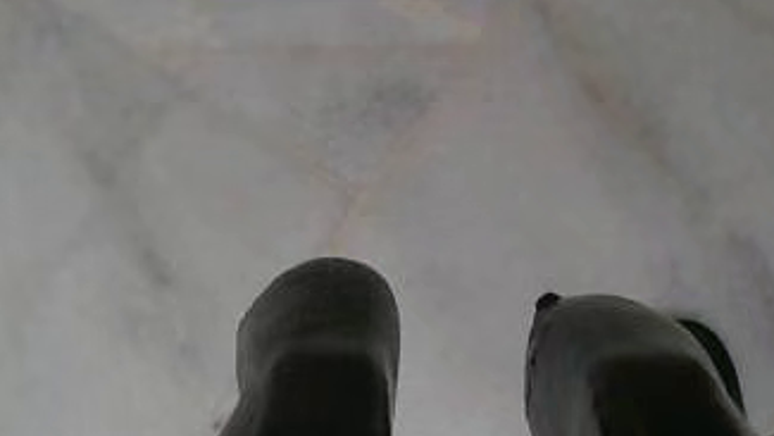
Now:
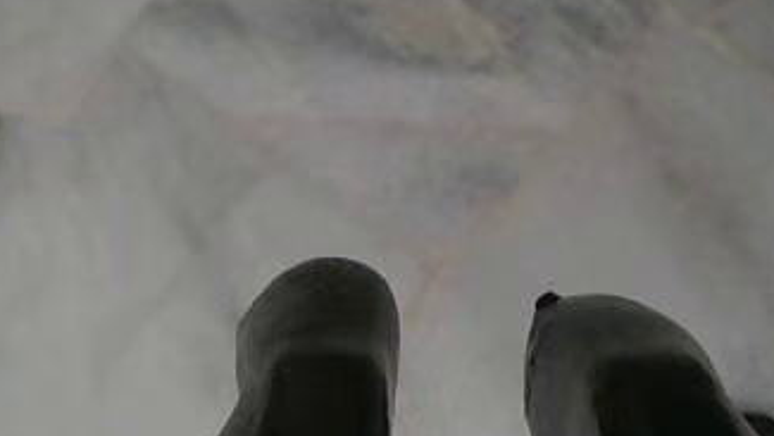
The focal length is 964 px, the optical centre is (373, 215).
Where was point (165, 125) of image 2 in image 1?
[65, 60]
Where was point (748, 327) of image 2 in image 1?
[671, 235]
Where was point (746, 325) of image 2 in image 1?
[669, 233]
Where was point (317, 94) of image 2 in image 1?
[222, 19]
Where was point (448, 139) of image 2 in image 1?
[360, 60]
